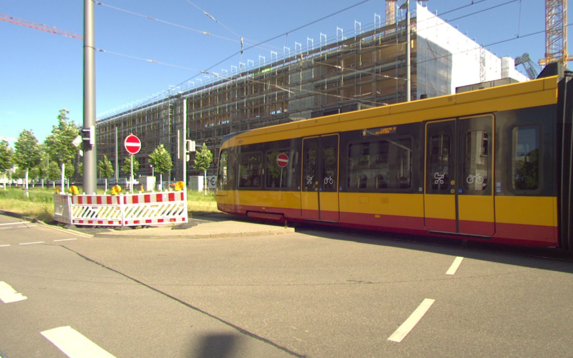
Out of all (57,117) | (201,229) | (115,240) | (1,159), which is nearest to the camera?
(115,240)

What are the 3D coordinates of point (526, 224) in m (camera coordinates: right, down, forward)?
(4.45, 0.82, 6.91)

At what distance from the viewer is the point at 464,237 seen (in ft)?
25.5

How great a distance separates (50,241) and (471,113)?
10.6m

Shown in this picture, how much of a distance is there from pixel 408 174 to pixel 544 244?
2.99 m

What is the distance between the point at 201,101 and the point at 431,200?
7626cm

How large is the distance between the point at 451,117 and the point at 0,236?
495 inches

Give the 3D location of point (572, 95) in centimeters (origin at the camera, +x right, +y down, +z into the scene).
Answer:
(490, -139, 629)

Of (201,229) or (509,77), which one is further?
(201,229)

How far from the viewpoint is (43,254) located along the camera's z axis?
8.72m

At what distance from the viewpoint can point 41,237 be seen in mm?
11480

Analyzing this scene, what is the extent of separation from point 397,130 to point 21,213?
17510mm

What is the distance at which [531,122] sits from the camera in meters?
6.86

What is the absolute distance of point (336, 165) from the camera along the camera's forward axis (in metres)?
11.8

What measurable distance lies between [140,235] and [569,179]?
9.61m

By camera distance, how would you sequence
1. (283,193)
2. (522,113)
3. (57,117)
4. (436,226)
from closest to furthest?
(522,113)
(436,226)
(283,193)
(57,117)

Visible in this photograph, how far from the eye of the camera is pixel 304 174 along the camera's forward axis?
1254 centimetres

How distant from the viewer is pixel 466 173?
7.71 m

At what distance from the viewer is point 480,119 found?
24.8 feet

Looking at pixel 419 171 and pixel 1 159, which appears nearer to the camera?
pixel 419 171

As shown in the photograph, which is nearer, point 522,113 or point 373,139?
point 522,113

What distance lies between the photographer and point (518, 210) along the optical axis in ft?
23.2

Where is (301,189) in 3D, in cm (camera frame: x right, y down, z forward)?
(48, 29, 1157)
